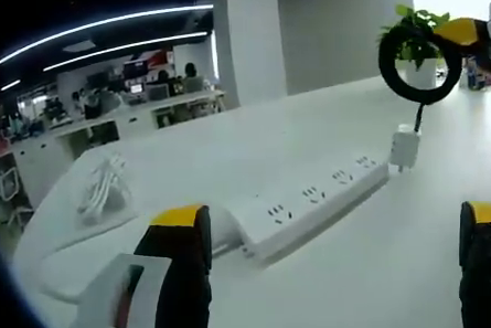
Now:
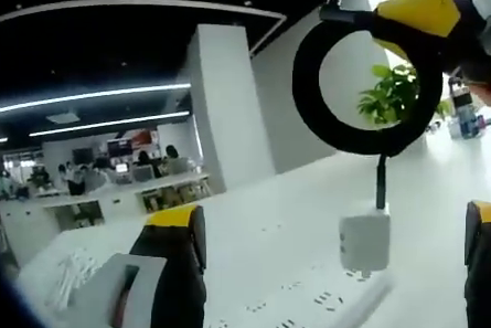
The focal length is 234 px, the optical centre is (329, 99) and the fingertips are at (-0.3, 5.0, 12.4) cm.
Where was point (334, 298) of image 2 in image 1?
[347, 176]
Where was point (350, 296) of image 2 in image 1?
[358, 176]
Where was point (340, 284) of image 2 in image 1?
[351, 167]
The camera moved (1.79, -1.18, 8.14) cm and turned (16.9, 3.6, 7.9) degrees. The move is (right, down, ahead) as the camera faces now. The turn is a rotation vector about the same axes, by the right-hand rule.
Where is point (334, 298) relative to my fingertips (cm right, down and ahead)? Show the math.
Match in image 1: (347, 176)
Lens distortion: too large to triangulate
Estimated depth ≈ 14.7 cm
Right of the camera ≈ 0.5 cm
Down from the camera ≈ 17.2 cm
Offset = (right, down, depth) − fingertips = (0.5, 17.2, 14.7) − (-0.3, 5.0, 12.4) = (0.8, 12.2, 2.3) cm
Between the fingers? no
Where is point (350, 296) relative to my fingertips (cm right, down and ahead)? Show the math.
Match in image 1: (358, 176)
Lens distortion: too large to triangulate
Estimated depth ≈ 15.0 cm
Right of the camera ≈ 1.8 cm
Down from the camera ≈ 17.2 cm
Offset = (right, down, depth) − fingertips = (1.8, 17.2, 15.0) − (-0.3, 5.0, 12.4) = (2.1, 12.2, 2.6) cm
Between the fingers? no
